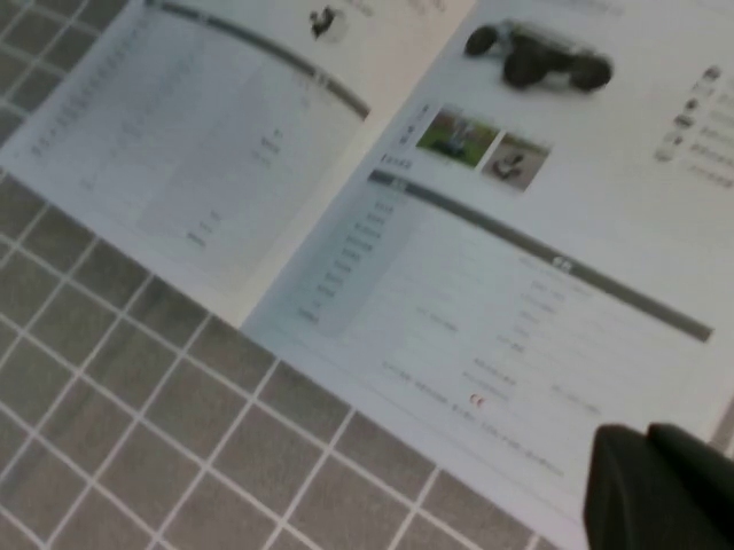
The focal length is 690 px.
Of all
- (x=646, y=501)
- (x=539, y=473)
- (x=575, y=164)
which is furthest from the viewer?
(x=575, y=164)

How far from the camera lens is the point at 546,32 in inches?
15.51

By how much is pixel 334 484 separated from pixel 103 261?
194mm

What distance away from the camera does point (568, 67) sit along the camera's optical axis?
381mm

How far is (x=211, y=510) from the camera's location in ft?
1.105

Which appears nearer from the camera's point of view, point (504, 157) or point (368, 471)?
point (368, 471)

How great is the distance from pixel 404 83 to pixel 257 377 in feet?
0.618

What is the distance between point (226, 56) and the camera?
0.435 m

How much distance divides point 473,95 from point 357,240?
0.106 meters

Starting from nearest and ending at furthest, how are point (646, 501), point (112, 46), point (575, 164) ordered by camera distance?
point (646, 501)
point (575, 164)
point (112, 46)

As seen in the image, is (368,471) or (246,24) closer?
(368,471)

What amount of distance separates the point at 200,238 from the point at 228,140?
6.5 cm

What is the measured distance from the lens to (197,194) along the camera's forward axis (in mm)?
409

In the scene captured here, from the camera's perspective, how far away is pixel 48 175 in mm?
440

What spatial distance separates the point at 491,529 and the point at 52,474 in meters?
0.226

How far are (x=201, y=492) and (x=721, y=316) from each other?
0.842 feet

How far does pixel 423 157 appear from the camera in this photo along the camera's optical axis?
1.240 feet

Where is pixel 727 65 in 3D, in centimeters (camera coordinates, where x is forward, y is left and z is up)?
(36.2, -18.7, 11.6)

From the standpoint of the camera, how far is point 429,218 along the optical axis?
0.360 m

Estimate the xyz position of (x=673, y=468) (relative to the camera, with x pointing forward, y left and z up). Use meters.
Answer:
(0.098, -0.043, -0.025)

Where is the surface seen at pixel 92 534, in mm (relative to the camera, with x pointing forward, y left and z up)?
(348, 135, -121)

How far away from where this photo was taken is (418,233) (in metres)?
0.358

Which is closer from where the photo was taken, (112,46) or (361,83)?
(361,83)
